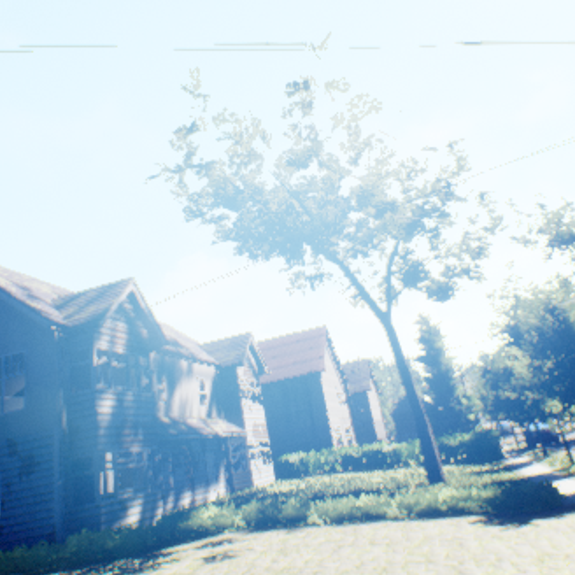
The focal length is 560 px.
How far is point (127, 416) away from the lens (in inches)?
854

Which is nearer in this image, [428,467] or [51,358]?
[51,358]

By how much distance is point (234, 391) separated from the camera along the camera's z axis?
39199 mm

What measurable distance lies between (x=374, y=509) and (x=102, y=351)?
25.7 metres

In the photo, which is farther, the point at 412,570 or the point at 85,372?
the point at 85,372

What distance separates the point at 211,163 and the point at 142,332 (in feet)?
33.0

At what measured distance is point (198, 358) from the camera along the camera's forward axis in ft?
103

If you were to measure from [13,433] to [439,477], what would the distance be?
17.7 meters

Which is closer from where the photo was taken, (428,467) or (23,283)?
(23,283)

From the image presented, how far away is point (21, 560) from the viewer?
18084 mm

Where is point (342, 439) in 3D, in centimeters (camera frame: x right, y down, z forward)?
(453, 1206, 4905)

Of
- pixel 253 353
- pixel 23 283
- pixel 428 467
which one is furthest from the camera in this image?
pixel 253 353

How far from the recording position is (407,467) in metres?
39.4

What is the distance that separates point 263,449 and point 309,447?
393 inches

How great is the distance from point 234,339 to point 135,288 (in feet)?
47.3

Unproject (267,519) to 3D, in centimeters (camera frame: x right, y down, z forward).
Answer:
(-63, 697, 1878)

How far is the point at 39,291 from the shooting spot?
24464mm

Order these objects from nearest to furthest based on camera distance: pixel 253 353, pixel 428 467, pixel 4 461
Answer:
pixel 4 461
pixel 428 467
pixel 253 353

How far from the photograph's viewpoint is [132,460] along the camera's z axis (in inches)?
880

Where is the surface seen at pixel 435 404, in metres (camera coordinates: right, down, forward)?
(16.50, 12.45, 65.64)

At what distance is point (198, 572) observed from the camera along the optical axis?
13.3m

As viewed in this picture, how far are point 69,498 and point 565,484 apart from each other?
54.6 ft

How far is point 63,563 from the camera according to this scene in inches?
726
